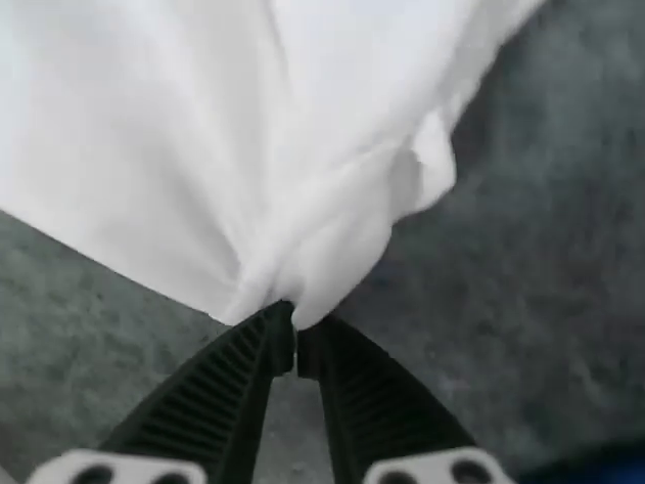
<question>Which is closer to where the photo was taken from, point (557, 122) or point (563, 378)?</question>
<answer>Point (557, 122).</answer>
<question>Could you estimate how far point (459, 233) is from the camera? A rough figure will do. Say it as you would aloud.</question>
<answer>One hundred three millimetres.</answer>
<question>Roughly how far is point (459, 233) from point (563, 378) in the actual scene? A rough figure will do. Say it as you would aloud.</question>
<answer>Fifty millimetres.</answer>
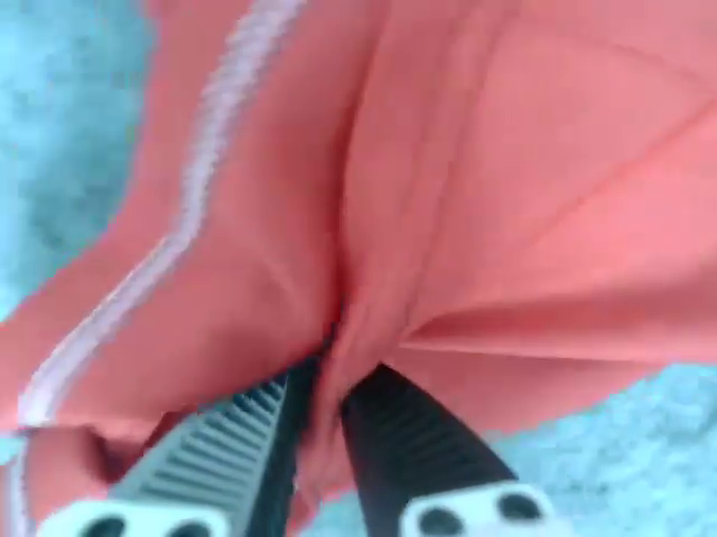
<question>Could you estimate how far point (385, 461) is from the camera? A rough figure will do. Say it as you would aloud.</question>
<answer>Eighty-eight millimetres.</answer>
<question>Roughly how far is point (385, 461) from point (292, 416) in the actual scene? A rough figure will do. Say it as you would aloud.</question>
<answer>Twenty-six millimetres.</answer>
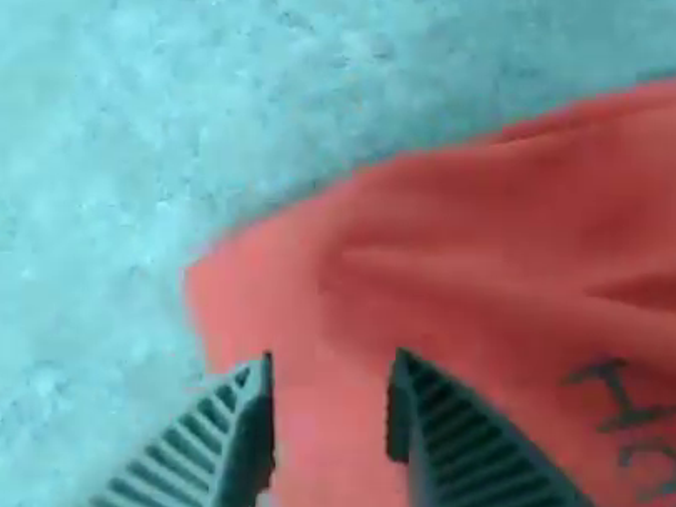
<question>Could you estimate how far point (665, 326) is from the camera? A rough figure will do. Say it as you would aloud.</question>
<answer>One hundred eighty-four millimetres.</answer>
<question>Roughly how far is point (623, 160) from point (565, 279) in the actual scene? A rough figure will do. Say it as you would aloud.</question>
<answer>Thirty-three millimetres.</answer>
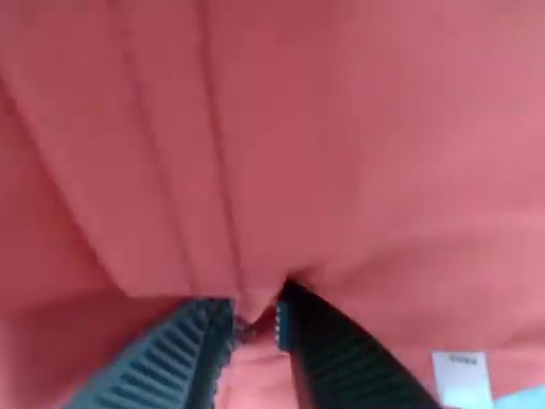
<question>Could you estimate how far point (174, 389) is from the camera? A rough figure will do. Say it as you would aloud.</question>
<answer>Ninety-one millimetres.</answer>
<question>Roughly how far is point (168, 351) from point (174, 389) in the actual scene? A rough figure will do. Say it as you would aloud.</question>
<answer>Eleven millimetres.</answer>
